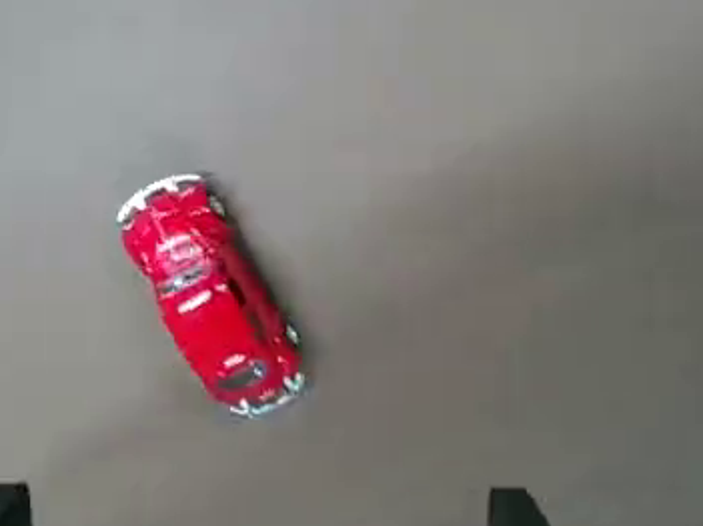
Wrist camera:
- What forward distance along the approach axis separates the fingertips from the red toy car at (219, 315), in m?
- Measured along the approach axis, the fingertips are short of the red toy car at (219, 315) by 0.182 m.
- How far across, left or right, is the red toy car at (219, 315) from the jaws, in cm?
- Measured sideways from the fingers, the position of the red toy car at (219, 315) is 3.2 cm to the left.
